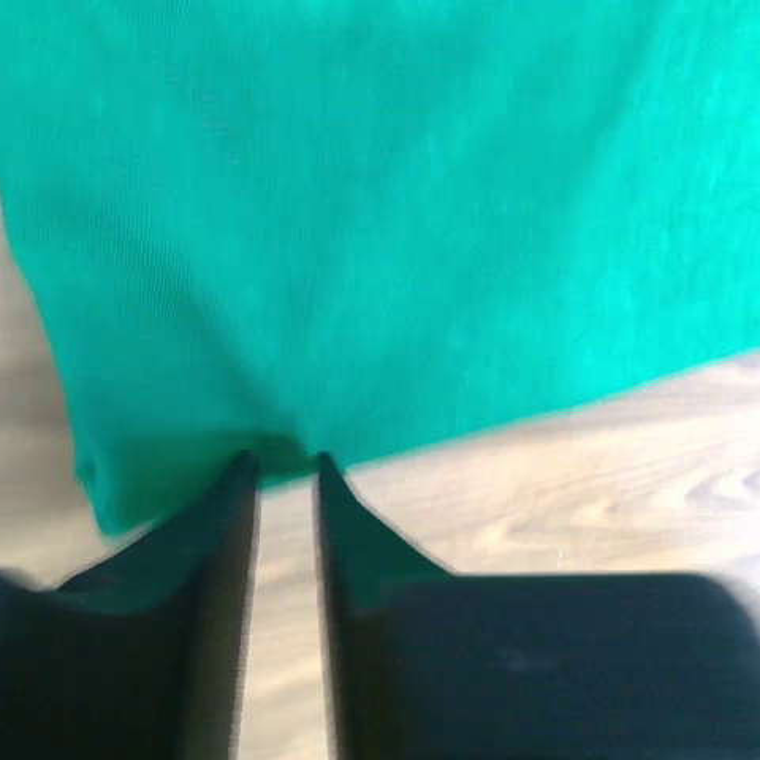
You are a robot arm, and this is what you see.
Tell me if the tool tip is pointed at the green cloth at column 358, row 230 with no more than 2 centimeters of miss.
No.

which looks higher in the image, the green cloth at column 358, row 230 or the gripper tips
In the image, the green cloth at column 358, row 230 appears higher than the gripper tips.

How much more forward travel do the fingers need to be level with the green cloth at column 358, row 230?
I'd say 4.0 centimeters.

